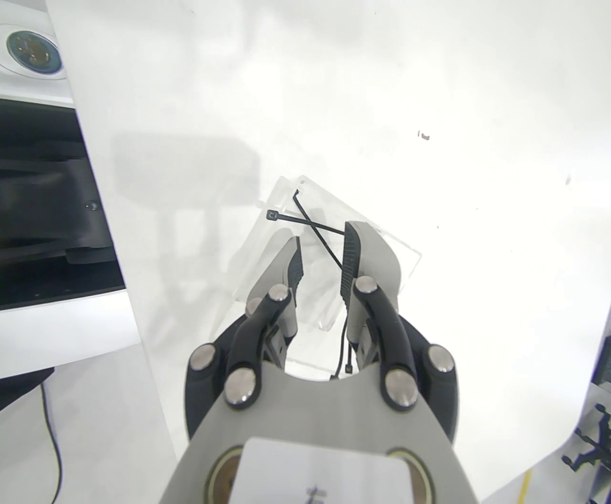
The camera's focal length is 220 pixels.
Q1. The spot at pixel (386, 200) — depth? (Unit: centimeters) No need to be exact.
A1. That's 17 cm.

Q2. Distance of the spot at pixel (488, 412) from the lens? (Unit: centimeters) No need to be exact.
A2. 28 cm from the camera.

Q3. Let me check the distance from the spot at pixel (259, 54) to the spot at pixel (488, 412). (Unit: centimeters) No need to be exact.
A3. Somewhere around 45 cm.

Q4. Depth-wise, the spot at pixel (85, 51) or the spot at pixel (517, 362): which comes first?
A4. Going with the spot at pixel (85, 51).

Q5. Camera distance of the spot at pixel (259, 54)? (Unit: centimeters) No need to be exact.
A5. The depth is 12 cm.

Q6. Does the gap between the lens and the spot at pixel (118, 29) exceed 5 cm?
A6. Yes.

